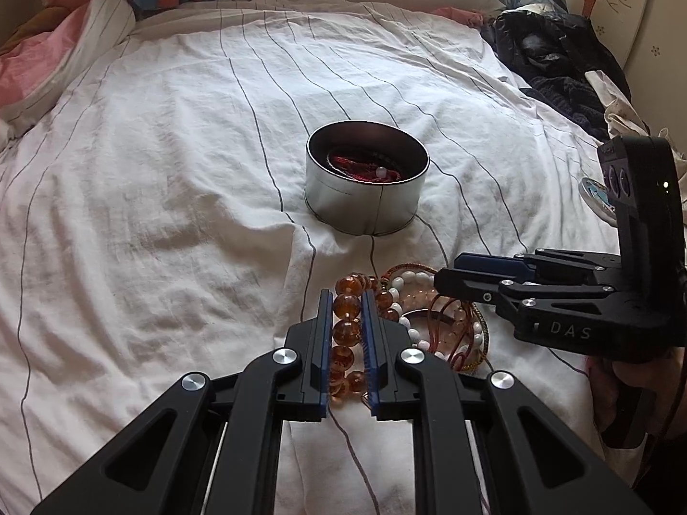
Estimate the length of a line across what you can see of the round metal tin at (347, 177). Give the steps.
True size ≈ 8.7 cm
Endpoints: (306, 176), (424, 180)
Size in pixels = sqrt((424 - 306)^2 + (180 - 176)^2) = 118 px
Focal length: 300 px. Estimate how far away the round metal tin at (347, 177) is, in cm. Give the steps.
Distance from the camera = focal length * true size / size in pixels = 300 * 8.7 / 118 = 22.1 cm
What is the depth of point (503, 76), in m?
0.636
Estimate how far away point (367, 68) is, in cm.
48.5
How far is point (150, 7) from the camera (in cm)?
51.3
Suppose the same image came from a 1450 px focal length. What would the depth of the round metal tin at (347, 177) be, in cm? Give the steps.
Distance from the camera = focal length * true size / size in pixels = 1450 * 8.7 / 118 = 106.9 cm
